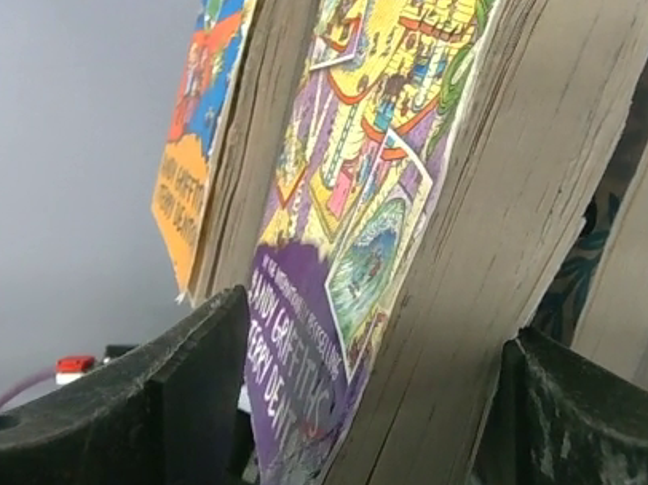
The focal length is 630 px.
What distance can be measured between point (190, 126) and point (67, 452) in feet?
0.736

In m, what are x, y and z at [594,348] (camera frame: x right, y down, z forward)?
(0.059, 0.023, 0.133)

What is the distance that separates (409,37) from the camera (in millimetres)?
126

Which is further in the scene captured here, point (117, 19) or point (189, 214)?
point (117, 19)

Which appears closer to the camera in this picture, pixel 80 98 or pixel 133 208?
pixel 80 98

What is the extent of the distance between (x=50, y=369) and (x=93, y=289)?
0.132 m

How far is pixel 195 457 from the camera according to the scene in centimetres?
10.9

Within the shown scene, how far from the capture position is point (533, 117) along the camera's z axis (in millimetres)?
98

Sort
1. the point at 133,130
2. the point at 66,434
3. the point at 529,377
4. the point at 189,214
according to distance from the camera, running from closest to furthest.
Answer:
the point at 66,434 → the point at 529,377 → the point at 189,214 → the point at 133,130

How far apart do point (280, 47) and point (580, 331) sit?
135mm

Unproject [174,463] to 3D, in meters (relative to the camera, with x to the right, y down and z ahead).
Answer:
(-0.023, 0.034, 0.099)

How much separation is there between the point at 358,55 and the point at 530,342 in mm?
88

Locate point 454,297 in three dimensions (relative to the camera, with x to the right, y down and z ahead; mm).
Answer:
(22, 9, 106)

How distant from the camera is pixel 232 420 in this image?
13.4 centimetres

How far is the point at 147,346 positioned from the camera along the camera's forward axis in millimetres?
108

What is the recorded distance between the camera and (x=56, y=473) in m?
0.065

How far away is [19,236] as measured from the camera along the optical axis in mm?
751

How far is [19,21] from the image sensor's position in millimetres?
634

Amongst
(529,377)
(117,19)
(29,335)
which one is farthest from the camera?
(29,335)

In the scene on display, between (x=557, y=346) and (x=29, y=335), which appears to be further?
(x=29, y=335)

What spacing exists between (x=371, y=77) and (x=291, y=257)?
0.180 ft

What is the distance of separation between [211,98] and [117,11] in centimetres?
48.3

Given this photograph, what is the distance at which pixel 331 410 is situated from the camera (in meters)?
0.122
